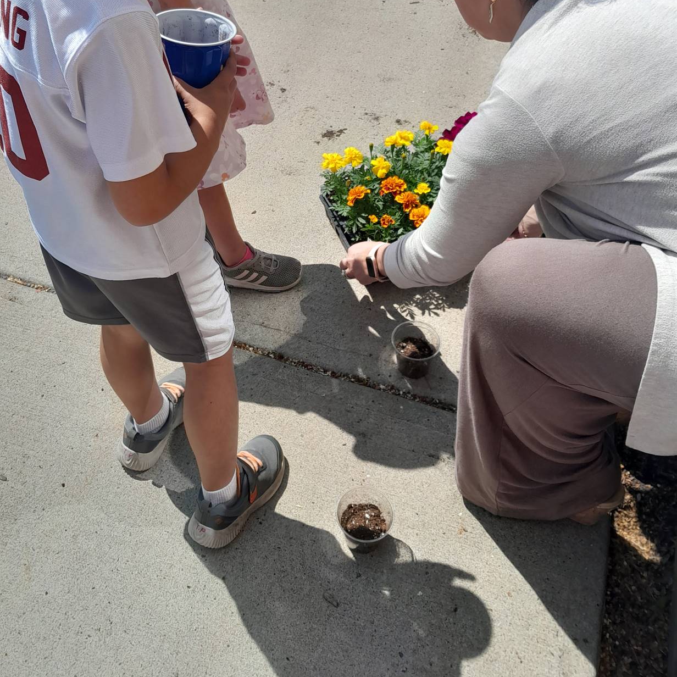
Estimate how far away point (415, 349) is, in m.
2.418
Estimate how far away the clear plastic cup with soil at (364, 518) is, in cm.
203.9
